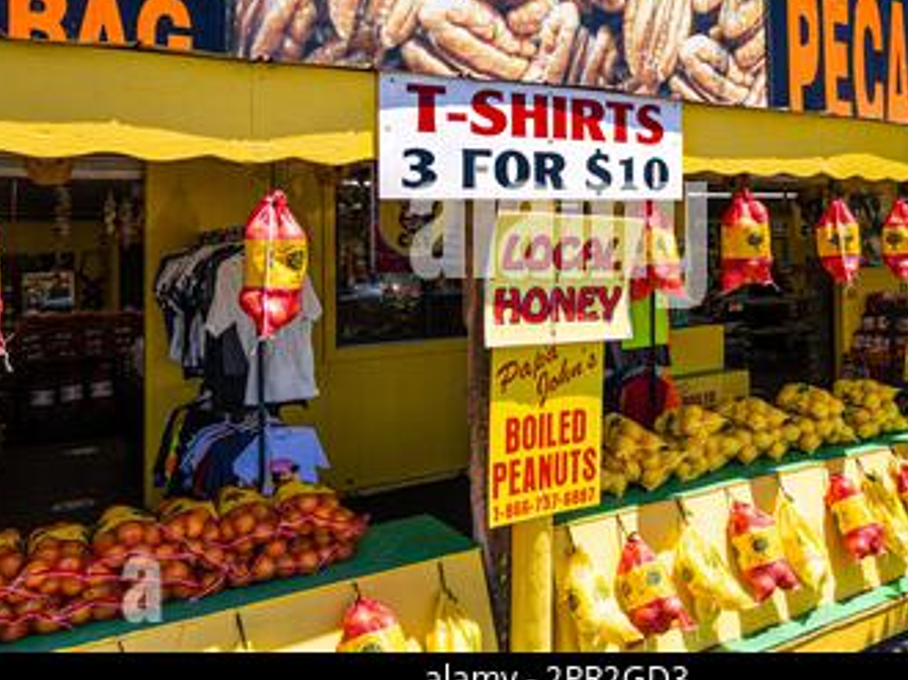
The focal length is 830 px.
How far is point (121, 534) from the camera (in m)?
3.40
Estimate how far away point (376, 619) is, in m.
3.38
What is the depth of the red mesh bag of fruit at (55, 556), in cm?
318.4
